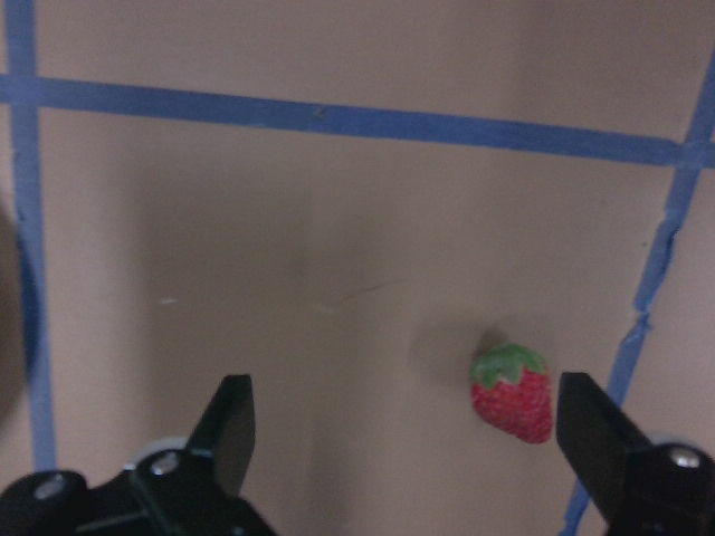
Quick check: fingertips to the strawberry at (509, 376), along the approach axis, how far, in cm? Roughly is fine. About 3 centimeters.
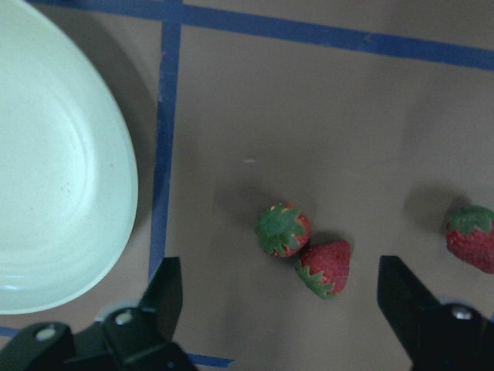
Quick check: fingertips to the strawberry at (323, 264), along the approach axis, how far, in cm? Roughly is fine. About 4 centimeters.
